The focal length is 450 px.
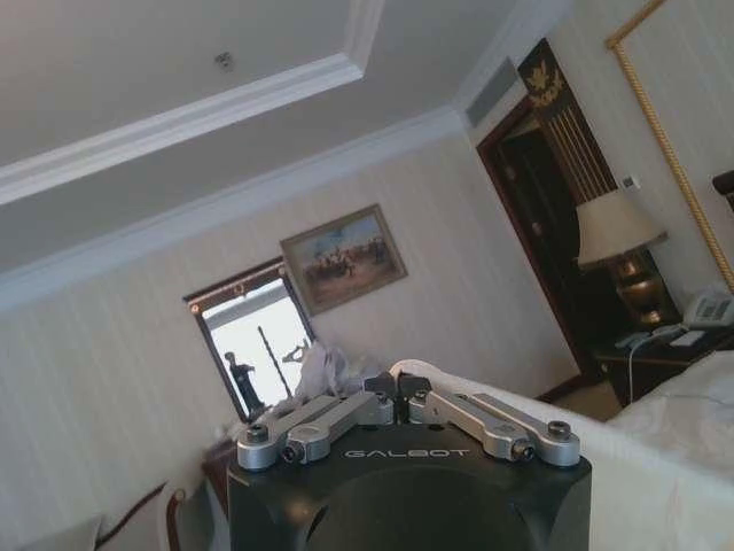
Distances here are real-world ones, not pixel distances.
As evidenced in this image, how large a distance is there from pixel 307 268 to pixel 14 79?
2.002 metres

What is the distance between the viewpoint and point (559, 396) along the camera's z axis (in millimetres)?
3557

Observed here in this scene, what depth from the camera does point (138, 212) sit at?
2.961 meters

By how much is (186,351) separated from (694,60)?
3245 millimetres

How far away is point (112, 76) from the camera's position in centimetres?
186.2

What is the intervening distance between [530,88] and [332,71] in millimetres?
1230

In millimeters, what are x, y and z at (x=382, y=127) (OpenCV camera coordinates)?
(98, -1192, 3504)

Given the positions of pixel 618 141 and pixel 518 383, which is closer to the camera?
pixel 618 141

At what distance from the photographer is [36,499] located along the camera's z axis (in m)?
2.885

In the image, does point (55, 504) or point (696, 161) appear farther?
point (55, 504)

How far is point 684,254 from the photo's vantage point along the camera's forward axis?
7.490 feet

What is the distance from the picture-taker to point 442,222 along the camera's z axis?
140.75 inches

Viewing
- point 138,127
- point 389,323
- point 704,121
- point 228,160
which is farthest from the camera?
point 389,323

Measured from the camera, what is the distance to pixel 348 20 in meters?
2.215

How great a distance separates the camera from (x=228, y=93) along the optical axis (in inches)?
92.18

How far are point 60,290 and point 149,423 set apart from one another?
3.562ft

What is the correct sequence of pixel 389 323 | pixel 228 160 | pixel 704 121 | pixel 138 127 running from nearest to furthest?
pixel 704 121, pixel 138 127, pixel 228 160, pixel 389 323

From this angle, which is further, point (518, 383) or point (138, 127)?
point (518, 383)

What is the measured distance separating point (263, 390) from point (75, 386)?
4.073 ft

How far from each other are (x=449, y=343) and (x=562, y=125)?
170.2 centimetres

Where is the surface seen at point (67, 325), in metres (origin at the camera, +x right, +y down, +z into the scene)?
(-2.050, 0.295, 3.035)

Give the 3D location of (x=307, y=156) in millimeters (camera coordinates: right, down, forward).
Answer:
(-461, -932, 3371)

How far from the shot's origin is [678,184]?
2.158 meters
